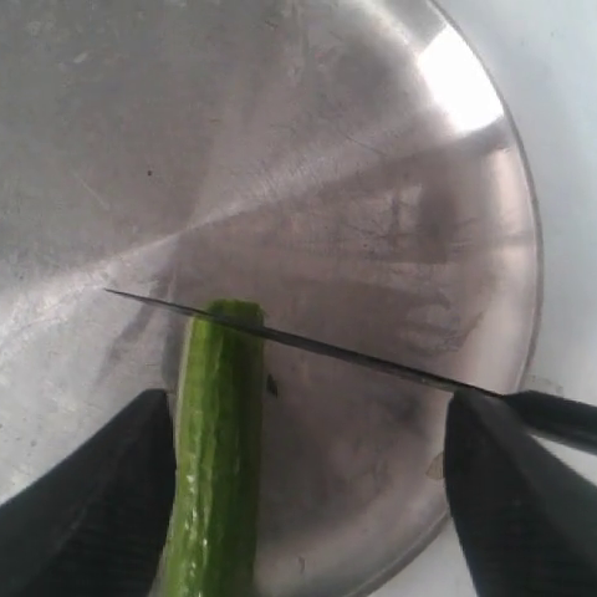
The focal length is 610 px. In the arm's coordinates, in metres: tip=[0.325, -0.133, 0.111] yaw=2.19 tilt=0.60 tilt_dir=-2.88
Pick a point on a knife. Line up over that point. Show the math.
Knife: pixel (342, 355)
Going straight down, the gripper lands at: (257, 420)
Offset right in the picture ≈ 0.032 m
Offset up in the picture ≈ 0.021 m
Picture right, in the arm's axes = (cos(yaw), sin(yaw)) = (cos(2.19), sin(2.19)) = (-0.580, 0.814)
Picture up, in the arm's axes = (-sin(yaw), cos(yaw)) = (-0.814, -0.580)
Move = offset right × picture right + offset up × picture up = 0.032 × (-0.580, 0.814) + 0.021 × (-0.814, -0.580) = (-0.036, 0.014) m
Target = tip + move = (0.325, -0.133) + (-0.036, 0.014) = (0.289, -0.119) m
Distance to move = √((-0.036)² + 0.014²) = 0.039 m
Lined up before moving (within 0.02 m)? 0.039 ≥ 0.02, so no
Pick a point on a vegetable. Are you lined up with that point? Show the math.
Vegetable: pixel (215, 462)
Going straight down, the gripper lands at: (257, 420)
Offset right in the picture ≈ -0.012 m
Offset up in the picture ≈ -0.010 m
Picture right, in the arm's axes = (cos(yaw), sin(yaw)) = (cos(2.19), sin(2.19)) = (-0.580, 0.814)
Picture up, in the arm's axes = (-sin(yaw), cos(yaw)) = (-0.814, -0.580)
Move = offset right × picture right + offset up × picture up = -0.012 × (-0.580, 0.814) + (-0.010) × (-0.814, -0.580) = (0.015, -0.004) m
Target = tip + move = (0.325, -0.133) + (0.015, -0.004) = (0.340, -0.137) m
Distance to move = √(0.015² + (-0.004)²) = 0.016 m
Lined up (within 0.02 m)? 0.016 < 0.02, so yes
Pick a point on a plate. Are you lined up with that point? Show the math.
Plate: pixel (317, 163)
Going straight down, the gripper lands at: (257, 420)
Offset right in the picture ≈ 0.022 m
Offset up in the picture ≈ 0.088 m
Picture right, in the arm's axes = (cos(yaw), sin(yaw)) = (cos(2.19), sin(2.19)) = (-0.580, 0.814)
Picture up, in the arm's axes = (-sin(yaw), cos(yaw)) = (-0.814, -0.580)
Move = offset right × picture right + offset up × picture up = 0.022 × (-0.580, 0.814) + 0.088 × (-0.814, -0.580) = (-0.084, -0.033) m
Target = tip + move = (0.325, -0.133) + (-0.084, -0.033) = (0.241, -0.166) m
Distance to move = √((-0.084)² + (-0.033)²) = 0.090 m
Lined up (within 0.02 m)? 0.090 ≥ 0.02, so no
